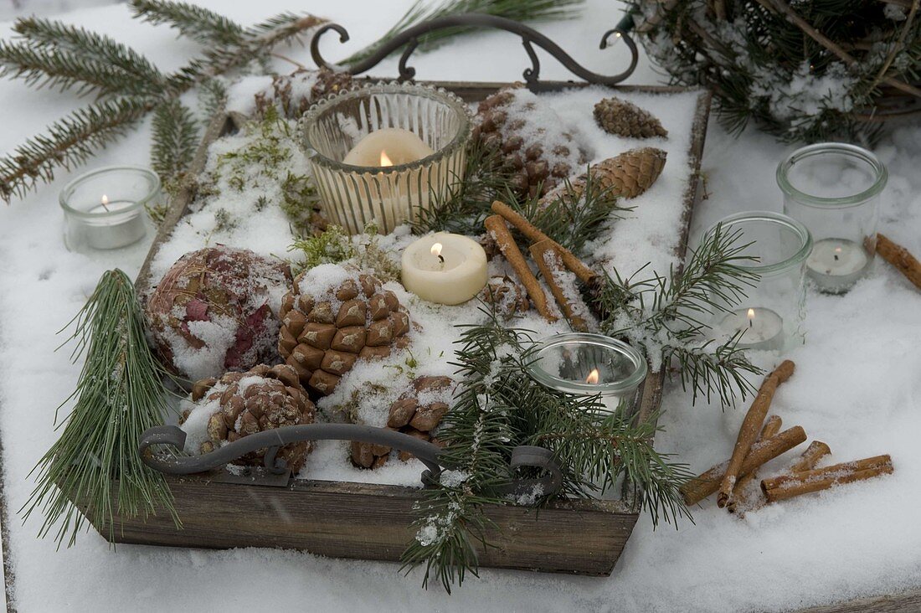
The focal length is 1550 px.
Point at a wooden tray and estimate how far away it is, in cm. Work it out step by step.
Location: (390, 506)
Endpoints: (105, 533), (662, 377)
Size in pixels = √((662 − 105)² + (533 − 377)²) = 578 px
Real size ≈ 34.3 cm
Distance from the camera = focal length × real size / size in pixels = 1550 × 34.3 / 578 = 92.0 cm
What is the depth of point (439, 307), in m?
1.005
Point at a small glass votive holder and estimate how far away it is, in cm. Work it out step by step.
Location: (378, 172)
Endpoints: (314, 181), (470, 116)
Size in pixels = √((470 − 314)² + (181 − 116)²) = 169 px
Real size ≈ 12.0 cm
Distance from the camera = focal length × real size / size in pixels = 1550 × 12.0 / 169 = 110.1 cm
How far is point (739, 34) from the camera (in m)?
1.143
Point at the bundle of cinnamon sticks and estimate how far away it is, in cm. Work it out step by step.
Location: (769, 447)
Endpoints: (682, 486), (889, 456)
Size in pixels = √((889 − 682)² + (486 − 456)²) = 209 px
Real size ≈ 13.0 cm
Distance from the camera = focal length × real size / size in pixels = 1550 × 13.0 / 209 = 96.4 cm
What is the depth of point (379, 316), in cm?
94.6
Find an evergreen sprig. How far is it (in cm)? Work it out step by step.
Location: (513, 424)
Endpoints: (427, 491), (654, 419)
Size in pixels = √((654 − 427)² + (491 − 419)²) = 238 px
Real size ≈ 13.4 cm
Distance from the camera = focal length × real size / size in pixels = 1550 × 13.4 / 238 = 87.3 cm
